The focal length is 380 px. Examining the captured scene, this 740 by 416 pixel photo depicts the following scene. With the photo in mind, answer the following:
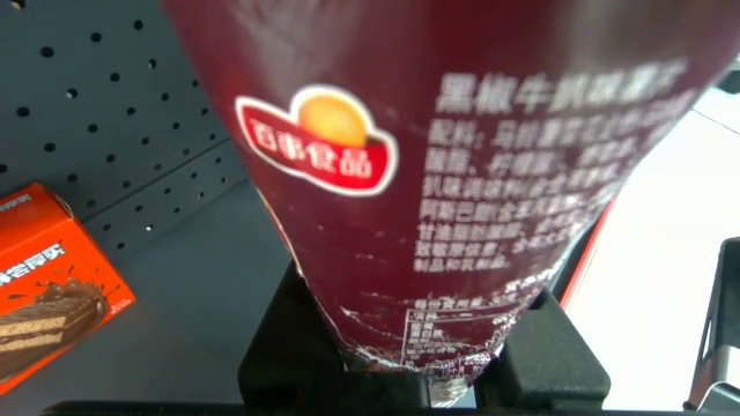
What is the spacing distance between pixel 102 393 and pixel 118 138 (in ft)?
0.546

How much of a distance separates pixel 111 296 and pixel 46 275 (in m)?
0.053

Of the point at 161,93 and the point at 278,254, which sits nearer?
the point at 161,93

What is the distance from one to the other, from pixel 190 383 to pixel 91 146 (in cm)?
16.7

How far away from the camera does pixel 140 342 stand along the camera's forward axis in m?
0.264

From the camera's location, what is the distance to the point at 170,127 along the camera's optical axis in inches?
10.85

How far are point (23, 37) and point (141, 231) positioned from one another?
0.153 metres

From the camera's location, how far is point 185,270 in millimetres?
304

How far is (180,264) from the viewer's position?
307 millimetres

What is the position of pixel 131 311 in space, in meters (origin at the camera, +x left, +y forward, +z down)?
(0.175, 0.276, 0.074)

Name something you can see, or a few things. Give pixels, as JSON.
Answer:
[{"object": "can", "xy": [463, 172]}]

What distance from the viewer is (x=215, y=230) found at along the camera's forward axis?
33.1 cm

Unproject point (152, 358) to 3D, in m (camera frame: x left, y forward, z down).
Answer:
(0.150, 0.259, 0.102)

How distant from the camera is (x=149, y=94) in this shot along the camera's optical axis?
250 mm

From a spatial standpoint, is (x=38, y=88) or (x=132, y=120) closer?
(x=38, y=88)

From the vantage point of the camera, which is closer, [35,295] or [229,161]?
[35,295]

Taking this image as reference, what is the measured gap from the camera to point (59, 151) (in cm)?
22.4

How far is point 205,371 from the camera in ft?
0.855
